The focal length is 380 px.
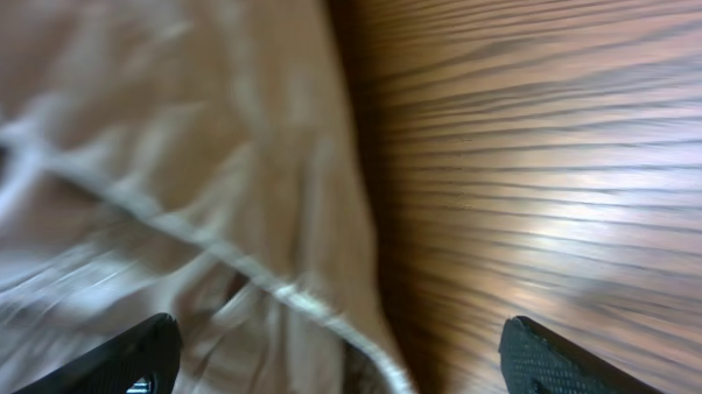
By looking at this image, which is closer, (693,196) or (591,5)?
(693,196)

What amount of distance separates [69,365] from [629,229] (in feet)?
0.63

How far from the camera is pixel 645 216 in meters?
0.16

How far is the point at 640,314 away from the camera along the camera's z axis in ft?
0.51

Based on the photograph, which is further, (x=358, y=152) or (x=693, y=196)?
(x=358, y=152)

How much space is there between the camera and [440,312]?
0.21 m

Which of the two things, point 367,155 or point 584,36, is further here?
point 367,155

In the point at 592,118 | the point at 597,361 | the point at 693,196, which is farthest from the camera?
the point at 592,118

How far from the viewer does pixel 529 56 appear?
192 mm

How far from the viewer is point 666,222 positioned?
0.15m

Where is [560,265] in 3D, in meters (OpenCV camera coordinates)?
(0.095, 0.031, 0.174)

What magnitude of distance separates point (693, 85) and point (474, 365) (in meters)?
0.15

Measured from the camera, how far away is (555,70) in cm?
18.4

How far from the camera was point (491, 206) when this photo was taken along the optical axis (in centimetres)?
19.6

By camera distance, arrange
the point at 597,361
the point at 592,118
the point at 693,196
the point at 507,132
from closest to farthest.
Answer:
the point at 597,361
the point at 693,196
the point at 592,118
the point at 507,132

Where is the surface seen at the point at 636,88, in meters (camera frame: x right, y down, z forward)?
(0.122, -0.047, 0.164)

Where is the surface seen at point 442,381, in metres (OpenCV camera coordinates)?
(0.049, 0.098, 0.202)

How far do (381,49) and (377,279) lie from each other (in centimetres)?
14.8

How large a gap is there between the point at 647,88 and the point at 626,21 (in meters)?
0.03

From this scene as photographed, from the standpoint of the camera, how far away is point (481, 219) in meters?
0.20

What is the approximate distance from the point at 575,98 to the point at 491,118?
0.04 m

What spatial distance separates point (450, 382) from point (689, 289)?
11.2 cm

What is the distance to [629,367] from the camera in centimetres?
15.6
